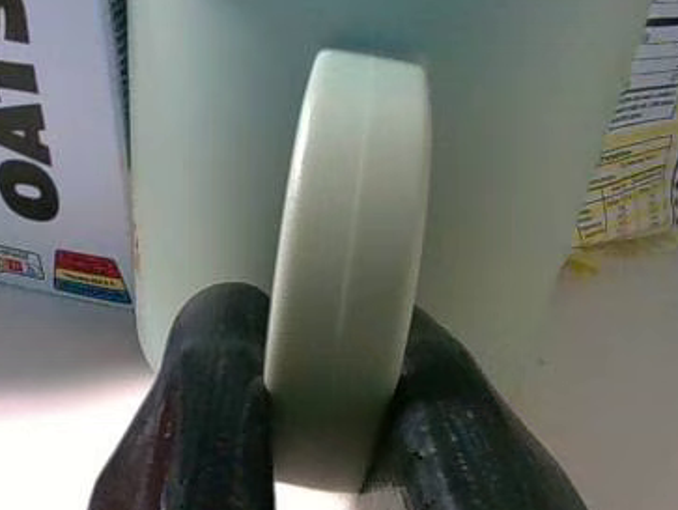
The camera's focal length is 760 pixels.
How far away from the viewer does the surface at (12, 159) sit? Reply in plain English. The distance between the lens and the surface at (12, 159) is 132mm.
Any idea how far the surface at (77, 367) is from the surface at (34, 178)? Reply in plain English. The estimated distance from the surface at (34, 178) to the surface at (77, 367) is 36mm.
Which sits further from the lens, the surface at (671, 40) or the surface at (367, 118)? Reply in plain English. Measured from the camera, the farther of the surface at (367, 118) and the surface at (671, 40) is the surface at (671, 40).
